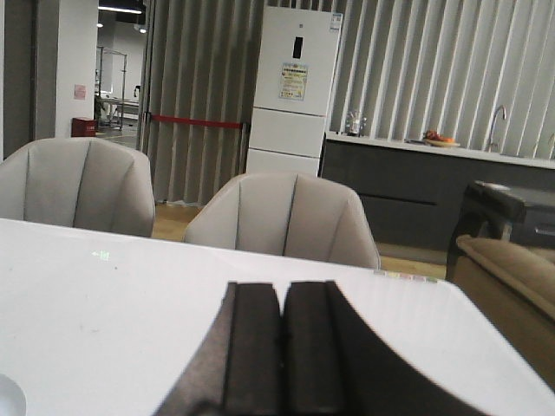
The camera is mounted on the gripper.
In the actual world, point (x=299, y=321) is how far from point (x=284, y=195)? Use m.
1.044
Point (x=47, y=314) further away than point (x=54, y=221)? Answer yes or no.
No
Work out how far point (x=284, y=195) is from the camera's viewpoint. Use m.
1.148
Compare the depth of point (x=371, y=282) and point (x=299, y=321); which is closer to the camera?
point (x=299, y=321)
